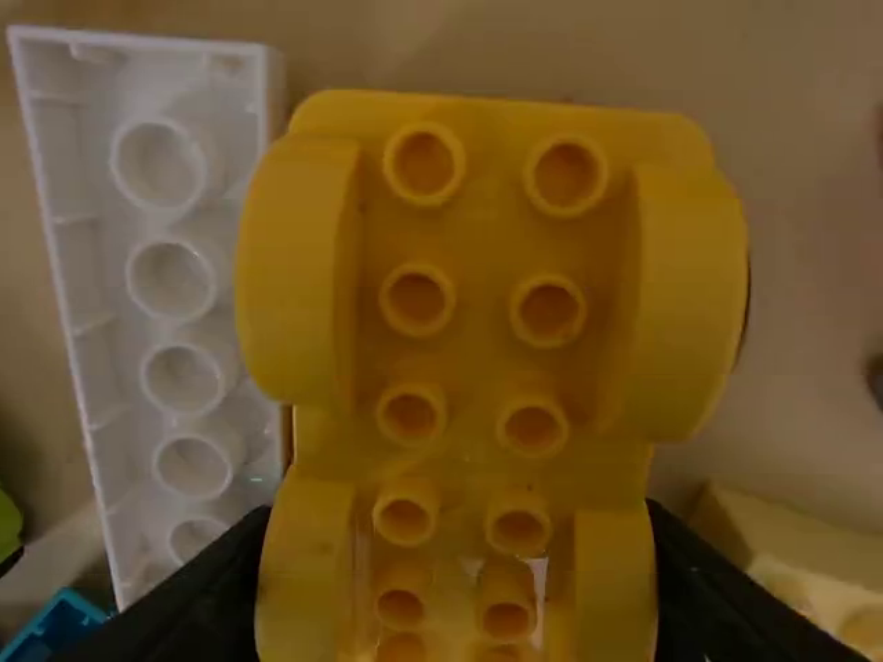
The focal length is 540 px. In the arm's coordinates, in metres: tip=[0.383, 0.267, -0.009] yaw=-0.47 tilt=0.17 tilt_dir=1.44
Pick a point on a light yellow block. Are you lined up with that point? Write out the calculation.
Light yellow block: at (814, 571)
Going straight down, the gripper lands at: (456, 531)
Error right in the picture ≈ 0.057 m
Error up in the picture ≈ 0.000 m
Picture right, in the arm's axes = (cos(yaw), sin(yaw)) = (cos(-0.47), sin(-0.47)) = (0.892, -0.453)
Picture up, in the arm's axes = (-sin(yaw), cos(yaw)) = (0.453, 0.892)
Move = error right · picture right + error up · picture up = 0.057 · (0.892, -0.453) + 0.000 · (0.453, 0.892) = (0.051, -0.026) m
Goal = tip + move = (0.383, 0.267) + (0.051, -0.026) = (0.434, 0.241) m
Length of the move = √(0.051² + (-0.026)²) = 0.057 m
Lined up (within 0.02 m)? 0.057 ≥ 0.02, so no
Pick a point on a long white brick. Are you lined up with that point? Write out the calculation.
Long white brick: at (173, 283)
Going straight down, the gripper lands at: (456, 531)
Error right in the picture ≈ -0.042 m
Error up in the picture ≈ 0.045 m
Picture right, in the arm's axes = (cos(yaw), sin(yaw)) = (cos(-0.47), sin(-0.47)) = (0.892, -0.453)
Picture up, in the arm's axes = (-sin(yaw), cos(yaw)) = (0.453, 0.892)
Move = error right · picture right + error up · picture up = -0.042 · (0.892, -0.453) + 0.045 · (0.453, 0.892) = (-0.017, 0.059) m
Goal = tip + move = (0.383, 0.267) + (-0.017, 0.059) = (0.366, 0.326) m
Length of the move = √((-0.017)² + 0.059²) = 0.061 m
Lined up (within 0.02 m)? 0.061 ≥ 0.02, so no
